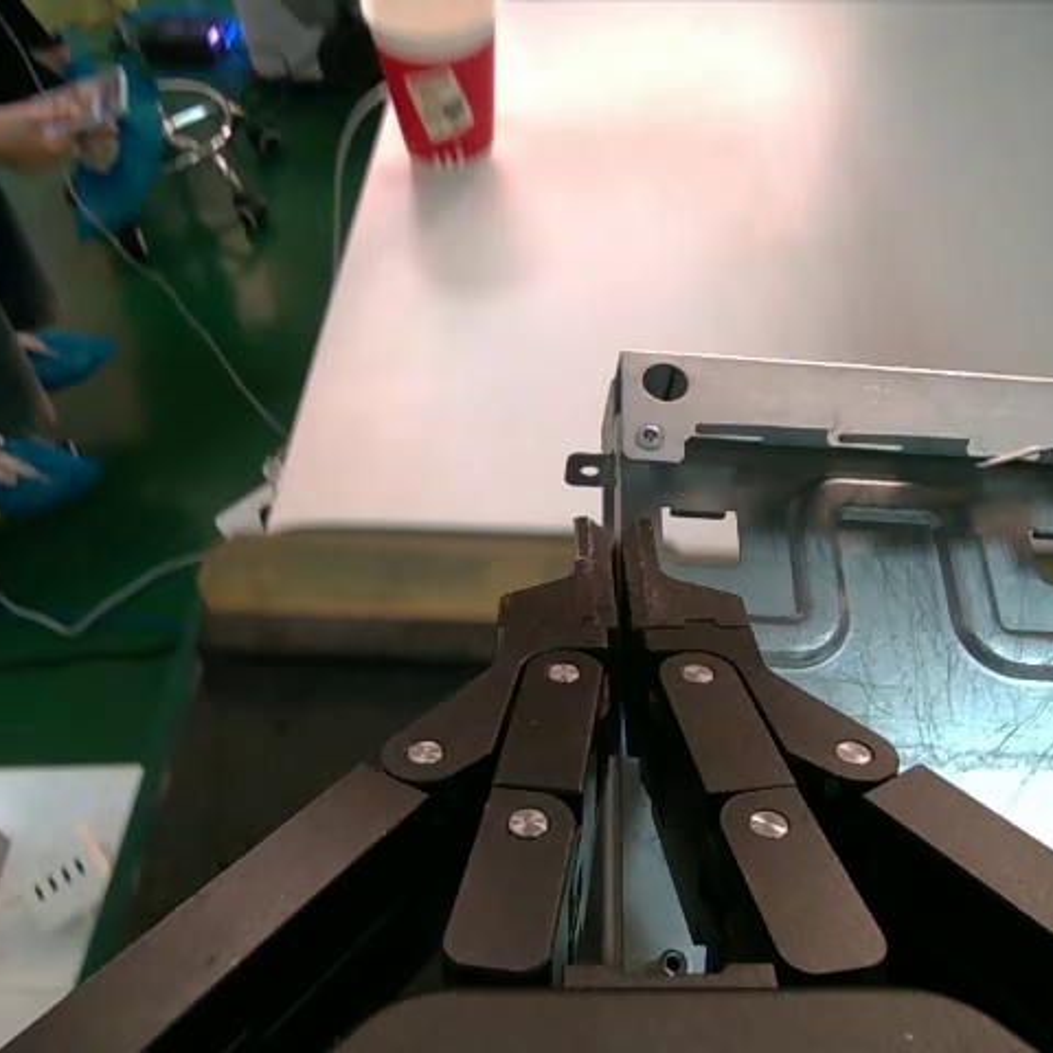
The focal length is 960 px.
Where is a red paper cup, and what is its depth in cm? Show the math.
Pixel: (457, 55)
Endpoints: (387, 82), (492, 82)
Apparent size = 492 - 387 = 105 px
Physical size ≈ 6.8 cm
Distance = focal length · physical size / apparent size = 960 · 6.8 / 105 = 62.2 cm
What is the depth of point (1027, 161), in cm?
60.8
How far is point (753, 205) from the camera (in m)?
0.608
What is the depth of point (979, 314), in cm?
53.6
